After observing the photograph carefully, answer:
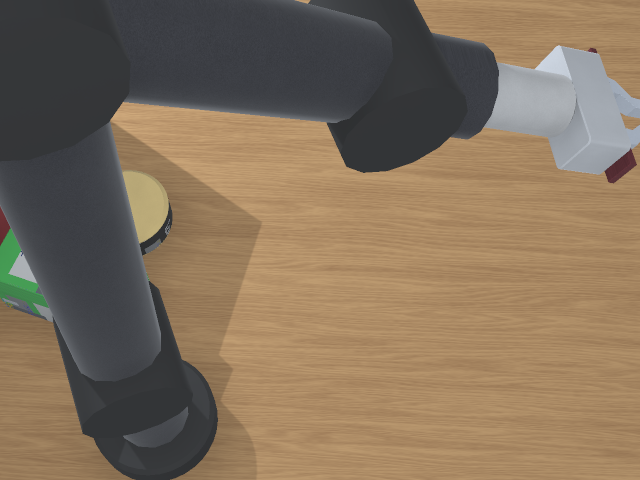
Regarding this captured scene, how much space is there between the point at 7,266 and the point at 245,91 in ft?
1.561

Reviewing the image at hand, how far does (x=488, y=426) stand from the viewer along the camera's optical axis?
87.1cm

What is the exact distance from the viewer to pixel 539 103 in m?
0.630

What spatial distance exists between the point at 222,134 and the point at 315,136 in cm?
9.8

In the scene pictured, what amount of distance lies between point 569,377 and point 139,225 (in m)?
0.430

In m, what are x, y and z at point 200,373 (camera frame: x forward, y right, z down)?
(0.862, -0.107, 0.120)

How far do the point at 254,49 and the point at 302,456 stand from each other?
493mm

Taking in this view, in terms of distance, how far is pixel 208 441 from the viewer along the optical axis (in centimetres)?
84.4

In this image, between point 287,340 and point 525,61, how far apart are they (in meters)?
0.413

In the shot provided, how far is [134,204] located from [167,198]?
32mm

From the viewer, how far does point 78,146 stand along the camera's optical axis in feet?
1.403

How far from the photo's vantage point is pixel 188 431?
2.739 ft

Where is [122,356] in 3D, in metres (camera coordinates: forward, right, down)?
(0.636, -0.131, 0.077)

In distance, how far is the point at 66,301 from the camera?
553 millimetres

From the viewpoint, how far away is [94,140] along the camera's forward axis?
1.434 ft

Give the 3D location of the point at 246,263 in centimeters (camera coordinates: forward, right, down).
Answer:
(94.5, -7.2, 2.3)

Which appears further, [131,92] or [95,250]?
[95,250]

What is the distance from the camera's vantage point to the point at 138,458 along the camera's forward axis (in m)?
0.825

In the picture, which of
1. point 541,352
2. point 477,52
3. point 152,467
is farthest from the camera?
point 541,352

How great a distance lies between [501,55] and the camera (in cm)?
105.7

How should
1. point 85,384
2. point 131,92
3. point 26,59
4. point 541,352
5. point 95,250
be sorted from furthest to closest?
1. point 541,352
2. point 85,384
3. point 95,250
4. point 131,92
5. point 26,59

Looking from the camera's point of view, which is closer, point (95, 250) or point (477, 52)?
point (95, 250)
